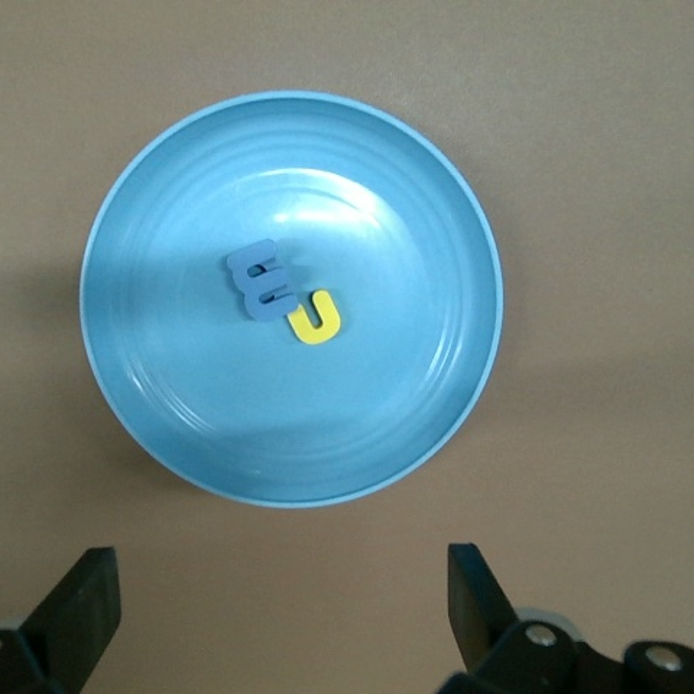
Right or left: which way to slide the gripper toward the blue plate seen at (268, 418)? left
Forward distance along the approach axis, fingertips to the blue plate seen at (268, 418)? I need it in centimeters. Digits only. 13.0
